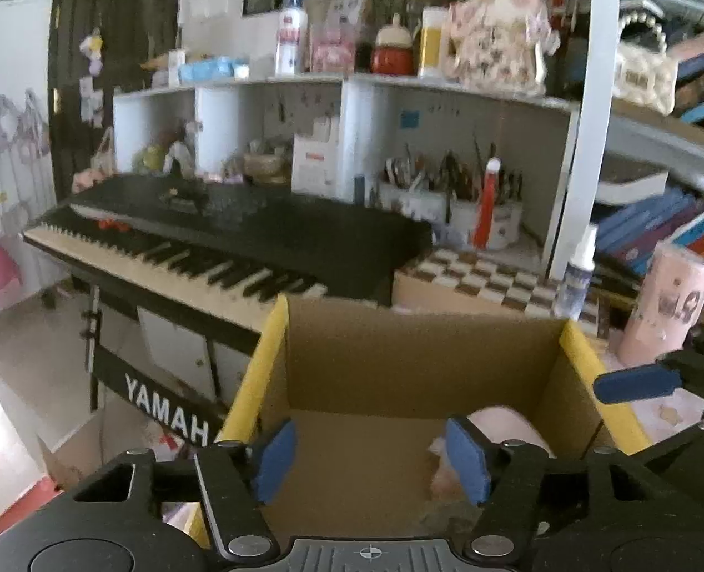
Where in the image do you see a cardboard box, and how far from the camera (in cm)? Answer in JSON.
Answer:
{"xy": [254, 390], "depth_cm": 22.9}

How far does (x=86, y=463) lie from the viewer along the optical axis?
96.9 centimetres

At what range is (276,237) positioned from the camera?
2.091 ft

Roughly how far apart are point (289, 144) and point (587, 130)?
0.694 m

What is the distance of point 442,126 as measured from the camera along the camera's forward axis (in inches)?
33.49

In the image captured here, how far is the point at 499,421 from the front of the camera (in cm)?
25.2

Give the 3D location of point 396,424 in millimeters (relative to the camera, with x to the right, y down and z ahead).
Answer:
(39, 122, 352)

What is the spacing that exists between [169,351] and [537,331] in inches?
48.13

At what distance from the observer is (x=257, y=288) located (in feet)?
1.784

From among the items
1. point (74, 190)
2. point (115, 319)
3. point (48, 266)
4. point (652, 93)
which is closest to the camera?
point (652, 93)

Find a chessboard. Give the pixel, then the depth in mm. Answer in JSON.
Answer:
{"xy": [482, 279], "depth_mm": 540}

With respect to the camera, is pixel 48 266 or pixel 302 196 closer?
pixel 302 196

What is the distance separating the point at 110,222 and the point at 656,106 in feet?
3.260

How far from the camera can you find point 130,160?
1.105m

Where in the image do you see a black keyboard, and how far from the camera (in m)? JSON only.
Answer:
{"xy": [236, 231], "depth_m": 0.664}

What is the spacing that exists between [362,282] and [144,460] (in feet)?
1.493

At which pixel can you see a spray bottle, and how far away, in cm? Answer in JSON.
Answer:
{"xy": [576, 279], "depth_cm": 42.6}

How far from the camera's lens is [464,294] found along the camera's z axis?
49.8 cm

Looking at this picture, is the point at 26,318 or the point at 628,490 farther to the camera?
the point at 26,318

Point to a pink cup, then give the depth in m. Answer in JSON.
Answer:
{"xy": [664, 306], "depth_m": 0.390}

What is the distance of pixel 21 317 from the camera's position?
176.5 centimetres

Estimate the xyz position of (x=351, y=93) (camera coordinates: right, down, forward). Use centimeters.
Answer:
(-0.5, -34.6, 69.0)
